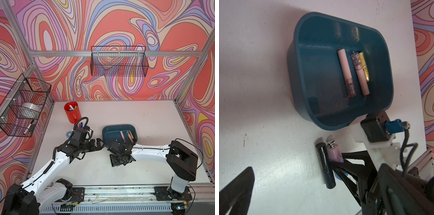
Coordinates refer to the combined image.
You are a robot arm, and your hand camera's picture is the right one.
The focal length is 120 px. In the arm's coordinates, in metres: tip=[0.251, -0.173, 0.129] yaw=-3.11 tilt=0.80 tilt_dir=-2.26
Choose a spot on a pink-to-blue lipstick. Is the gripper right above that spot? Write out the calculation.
Pink-to-blue lipstick: pixel (335, 154)
Spot straight below the gripper: (271, 146)
Error right in the picture ≈ 0.118 m
Error up in the picture ≈ -0.025 m
Picture right, in the arm's axes = (cos(yaw), sin(yaw)) = (cos(-3.11), sin(-3.11)) = (-1.000, -0.032)
Picture up, in the arm's axes = (-sin(yaw), cos(yaw)) = (0.032, -1.000)
Move = error right × picture right + error up × picture up = 0.118 × (-1.000, -0.032) + (-0.025) × (0.032, -1.000) = (-0.119, 0.021) m
New position = tip + move = (0.251, -0.173) + (-0.119, 0.021) = (0.132, -0.152) m
Distance to move = √((-0.119)² + 0.021²) = 0.121 m
Lined up (within 0.02 m)? 0.121 ≥ 0.02, so no
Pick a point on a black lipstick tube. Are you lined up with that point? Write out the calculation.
Black lipstick tube: pixel (325, 167)
Spot straight below the gripper: (271, 146)
Error right in the picture ≈ 0.099 m
Error up in the picture ≈ -0.047 m
Picture right, in the arm's axes = (cos(yaw), sin(yaw)) = (cos(-3.11), sin(-3.11)) = (-1.000, -0.032)
Picture up, in the arm's axes = (-sin(yaw), cos(yaw)) = (0.032, -1.000)
Move = error right × picture right + error up × picture up = 0.099 × (-1.000, -0.032) + (-0.047) × (0.032, -1.000) = (-0.101, 0.044) m
New position = tip + move = (0.251, -0.173) + (-0.101, 0.044) = (0.150, -0.129) m
Distance to move = √((-0.101)² + 0.044²) = 0.110 m
Lined up (within 0.02 m)? 0.110 ≥ 0.02, so no
